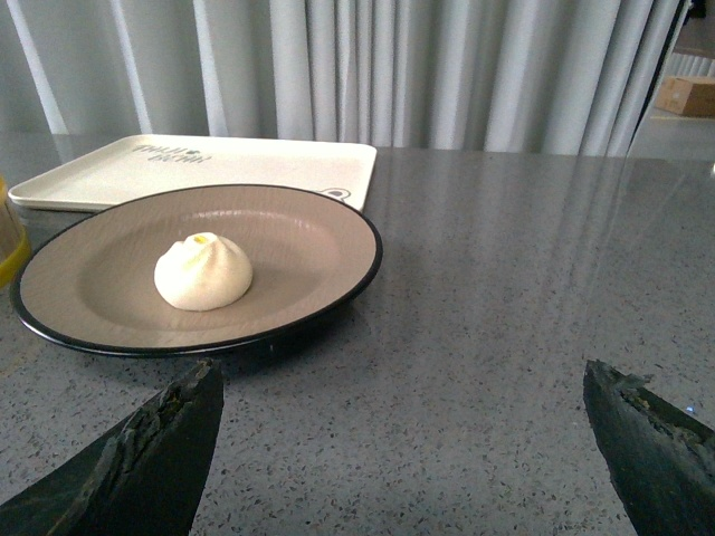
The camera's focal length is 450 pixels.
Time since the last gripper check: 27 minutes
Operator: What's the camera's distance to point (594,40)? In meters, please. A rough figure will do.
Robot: 0.60
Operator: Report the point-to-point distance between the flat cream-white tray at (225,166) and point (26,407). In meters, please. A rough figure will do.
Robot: 0.42
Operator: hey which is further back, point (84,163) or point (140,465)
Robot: point (84,163)
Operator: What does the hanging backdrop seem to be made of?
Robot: Fabric
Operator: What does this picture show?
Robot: A pale, pleated bun sits on a round, dark-rimmed plate on a speckled grey table, with a cream tray behind it and a light curtain in the background.
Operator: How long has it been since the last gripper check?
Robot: 27 minutes
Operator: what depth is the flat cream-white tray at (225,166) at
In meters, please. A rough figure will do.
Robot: 0.60
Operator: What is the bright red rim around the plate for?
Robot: The plate's rim is black, not red, and its purpose can't be told from the photo.
